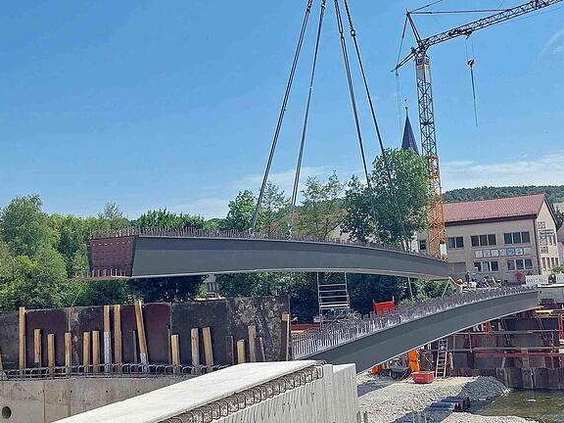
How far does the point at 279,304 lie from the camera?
16.9 m

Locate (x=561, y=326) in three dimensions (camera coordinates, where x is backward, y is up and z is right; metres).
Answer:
(-45.47, -8.12, 19.70)

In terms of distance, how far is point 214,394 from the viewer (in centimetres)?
1072

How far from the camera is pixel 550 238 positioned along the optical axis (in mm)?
81618

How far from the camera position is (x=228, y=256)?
73.2 feet

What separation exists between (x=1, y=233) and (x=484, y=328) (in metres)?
58.9

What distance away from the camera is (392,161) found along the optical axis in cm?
6573

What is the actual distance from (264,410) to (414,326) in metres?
15.7

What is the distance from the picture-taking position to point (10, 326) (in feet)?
67.7

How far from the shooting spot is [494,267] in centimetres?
7811

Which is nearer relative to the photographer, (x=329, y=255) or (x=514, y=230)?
(x=329, y=255)

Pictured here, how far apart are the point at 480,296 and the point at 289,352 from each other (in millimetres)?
21334

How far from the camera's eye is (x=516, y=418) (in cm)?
3160

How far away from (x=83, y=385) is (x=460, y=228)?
67751 millimetres

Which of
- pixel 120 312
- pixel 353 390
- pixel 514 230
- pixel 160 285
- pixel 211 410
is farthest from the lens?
pixel 514 230

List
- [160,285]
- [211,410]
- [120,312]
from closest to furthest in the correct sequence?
[211,410]
[120,312]
[160,285]

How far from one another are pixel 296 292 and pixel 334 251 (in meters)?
31.3

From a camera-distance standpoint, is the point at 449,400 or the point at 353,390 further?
the point at 449,400

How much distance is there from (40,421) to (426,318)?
1588 centimetres

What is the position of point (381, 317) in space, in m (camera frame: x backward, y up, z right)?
(-22.78, -3.81, 3.55)

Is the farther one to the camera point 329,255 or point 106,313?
point 329,255

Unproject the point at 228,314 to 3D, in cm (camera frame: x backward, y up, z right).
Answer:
(-1684, -277, -143)

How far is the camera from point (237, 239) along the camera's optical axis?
74.5 feet
